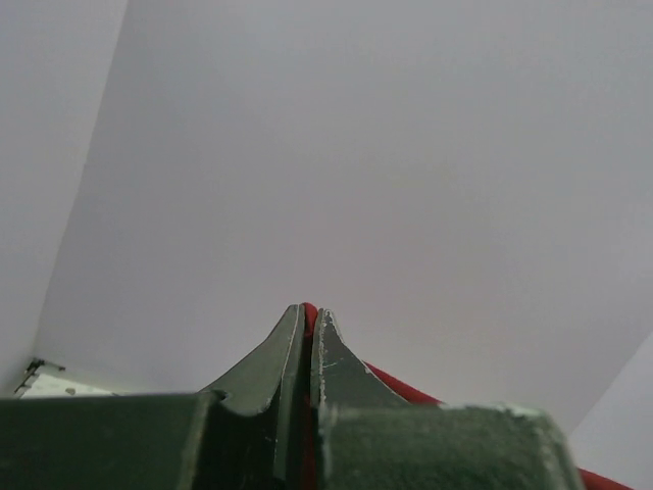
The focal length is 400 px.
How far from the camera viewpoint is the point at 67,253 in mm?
674

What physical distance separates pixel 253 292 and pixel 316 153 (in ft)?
0.914

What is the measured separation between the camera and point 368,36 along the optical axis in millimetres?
602

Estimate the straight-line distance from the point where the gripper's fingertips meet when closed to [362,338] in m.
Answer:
0.674

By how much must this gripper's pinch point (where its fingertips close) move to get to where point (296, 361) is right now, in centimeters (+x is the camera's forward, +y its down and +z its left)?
(-5.8, 0.1, 0.0)

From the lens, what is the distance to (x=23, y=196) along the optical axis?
0.493 metres

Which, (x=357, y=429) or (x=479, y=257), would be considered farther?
(x=479, y=257)

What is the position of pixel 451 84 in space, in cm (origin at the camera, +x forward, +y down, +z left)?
(63.9, -26.5, -19.1)

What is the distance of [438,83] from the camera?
2.087 ft

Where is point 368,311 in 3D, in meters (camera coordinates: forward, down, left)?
(0.779, 0.124, -0.070)

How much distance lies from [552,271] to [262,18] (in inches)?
27.40

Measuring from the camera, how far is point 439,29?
0.609 m

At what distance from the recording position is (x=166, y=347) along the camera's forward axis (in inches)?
29.99

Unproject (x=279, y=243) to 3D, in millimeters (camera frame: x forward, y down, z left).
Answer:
(708, -9, 96)

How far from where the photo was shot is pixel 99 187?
0.640m

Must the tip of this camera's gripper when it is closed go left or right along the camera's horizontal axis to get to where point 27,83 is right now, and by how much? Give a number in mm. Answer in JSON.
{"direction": "left", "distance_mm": 313}

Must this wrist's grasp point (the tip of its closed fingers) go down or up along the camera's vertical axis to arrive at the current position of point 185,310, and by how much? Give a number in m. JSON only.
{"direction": "down", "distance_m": 0.092}

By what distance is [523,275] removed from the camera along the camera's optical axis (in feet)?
2.581

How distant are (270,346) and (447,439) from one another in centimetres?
7.4

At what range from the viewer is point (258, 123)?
2.069 feet

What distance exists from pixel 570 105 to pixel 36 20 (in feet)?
2.476

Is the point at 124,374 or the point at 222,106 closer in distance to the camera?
the point at 222,106

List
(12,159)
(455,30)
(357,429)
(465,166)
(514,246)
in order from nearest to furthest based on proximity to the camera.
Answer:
(357,429) < (12,159) < (455,30) < (465,166) < (514,246)

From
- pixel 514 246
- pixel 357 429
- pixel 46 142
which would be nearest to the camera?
pixel 357 429

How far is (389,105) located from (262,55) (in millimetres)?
211

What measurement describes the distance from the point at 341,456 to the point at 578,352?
40.48 inches
